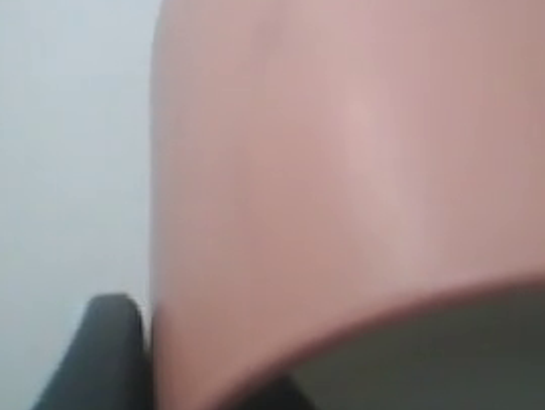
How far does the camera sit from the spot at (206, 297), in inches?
3.9 in.
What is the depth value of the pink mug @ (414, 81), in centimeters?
9.7 cm.
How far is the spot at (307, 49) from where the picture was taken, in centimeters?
10.6 cm.
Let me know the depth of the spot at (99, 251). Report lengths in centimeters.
29.0 cm.
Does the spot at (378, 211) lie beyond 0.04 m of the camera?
Yep.
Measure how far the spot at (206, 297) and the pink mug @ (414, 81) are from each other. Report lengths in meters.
0.029 m.
